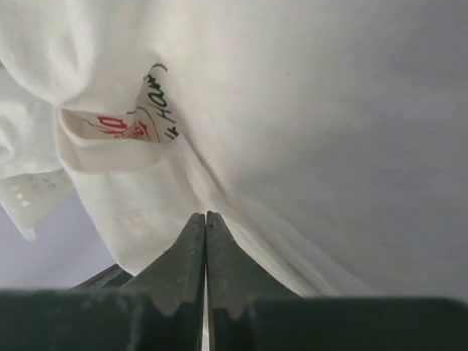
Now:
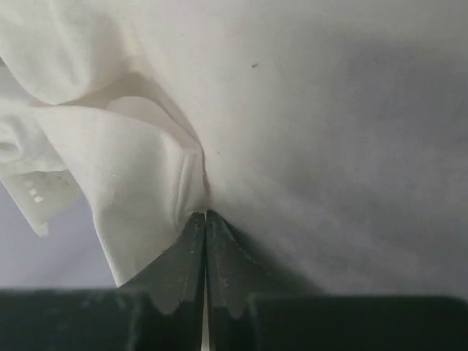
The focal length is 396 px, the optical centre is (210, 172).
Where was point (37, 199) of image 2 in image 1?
[24, 203]
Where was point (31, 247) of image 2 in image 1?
[11, 256]
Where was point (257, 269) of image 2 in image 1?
on the gripper
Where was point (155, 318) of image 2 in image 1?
on the gripper
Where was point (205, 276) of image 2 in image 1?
on the gripper
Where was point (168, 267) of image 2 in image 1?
on the gripper
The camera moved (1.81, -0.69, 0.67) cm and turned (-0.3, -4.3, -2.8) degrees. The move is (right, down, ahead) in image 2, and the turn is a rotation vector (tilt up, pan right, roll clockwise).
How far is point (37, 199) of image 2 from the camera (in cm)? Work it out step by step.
In image 1: (24, 203)
Lens distortion: small
With the camera's turn undone = (24, 203) rotated by (0.3, 4.3, 2.8) degrees = (58, 192)
Shift in x = 58 - 37 = 21 px
Pixels from centre = 58 - 210 = -152 px
Depth = (focal length · move right - pixels from centre · move ahead) / shift = (396 · 1.81 - (-152) · 0.67) / 21 = (716.76 - (-101.84)) / 21 = 818.6 / 21 = 39.0 cm
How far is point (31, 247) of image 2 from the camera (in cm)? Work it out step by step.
In image 1: (11, 256)
Lens distortion: small
With the camera's turn undone = (11, 256) rotated by (0.3, 4.3, 2.8) degrees = (43, 242)
Shift in x = 43 - 31 = 12 px
Pixels from centre = 43 - 210 = -167 px
Depth = (focal length · move right - pixels from centre · move ahead) / shift = (396 · 1.81 - (-167) · 0.67) / 12 = (716.76 - (-111.89)) / 12 = 828.65 / 12 = 69.1 cm
